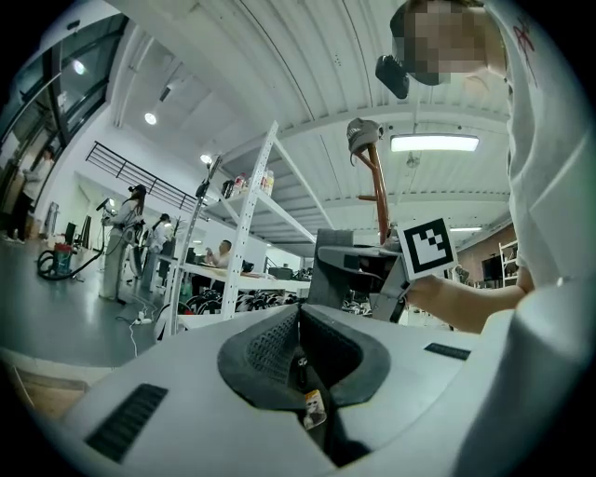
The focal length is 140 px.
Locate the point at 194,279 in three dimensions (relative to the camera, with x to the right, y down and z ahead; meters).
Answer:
(-1.816, 0.751, 2.101)

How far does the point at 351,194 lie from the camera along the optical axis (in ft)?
9.462

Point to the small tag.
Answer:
[315,407]

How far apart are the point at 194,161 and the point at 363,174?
5394mm

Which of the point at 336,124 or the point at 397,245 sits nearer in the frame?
the point at 397,245

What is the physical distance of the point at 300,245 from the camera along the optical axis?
1597 mm

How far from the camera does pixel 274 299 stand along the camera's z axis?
1.970 metres

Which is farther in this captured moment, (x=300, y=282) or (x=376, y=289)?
(x=300, y=282)

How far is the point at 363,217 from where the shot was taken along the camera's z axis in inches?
144.38

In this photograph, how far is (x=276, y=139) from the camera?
0.777 metres

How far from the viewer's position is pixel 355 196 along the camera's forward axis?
2.943 m

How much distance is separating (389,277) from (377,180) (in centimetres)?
36.2

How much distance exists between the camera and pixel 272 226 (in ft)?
3.702

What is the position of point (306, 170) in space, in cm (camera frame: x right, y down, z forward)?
(17.3, -120.6, 240.0)

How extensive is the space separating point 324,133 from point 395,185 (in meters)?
1.768

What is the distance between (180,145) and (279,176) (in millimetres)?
4796

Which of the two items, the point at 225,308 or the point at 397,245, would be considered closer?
the point at 397,245

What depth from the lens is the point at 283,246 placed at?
1.771 meters
